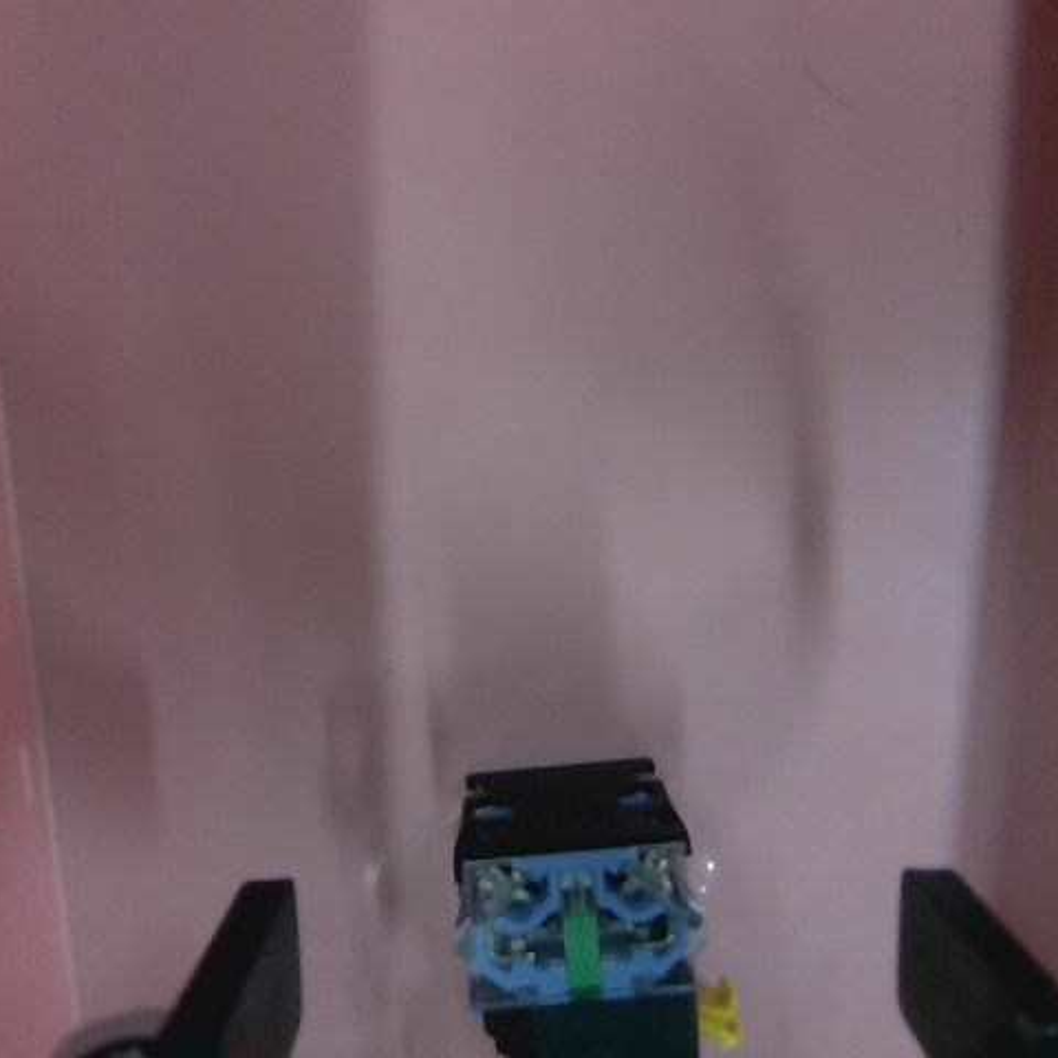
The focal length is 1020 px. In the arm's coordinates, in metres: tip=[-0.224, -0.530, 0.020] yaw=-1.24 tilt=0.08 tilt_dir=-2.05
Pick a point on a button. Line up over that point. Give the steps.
Button: pixel (576, 926)
Spot straight below the gripper: (591, 900)
Error right in the image ~ -0.003 m
Error up in the image ~ 0.003 m
Image right, in the arm's axes = (cos(yaw), sin(yaw)) = (cos(-1.24), sin(-1.24)) = (0.325, -0.946)
Image up, in the arm's axes = (-sin(yaw), cos(yaw)) = (0.946, 0.325)
Move = error right * image right + error up * image up = -0.003 * (0.325, -0.946) + 0.003 * (0.946, 0.325) = (0.002, 0.004) m
Goal = tip + move = (-0.224, -0.530) + (0.002, 0.004) = (-0.222, -0.526) m
Length of the move = sqrt(0.002**2 + 0.004**2) = 0.004 m
Lined up to begin with (within 0.02 m)? 0.004 < 0.02, so yes
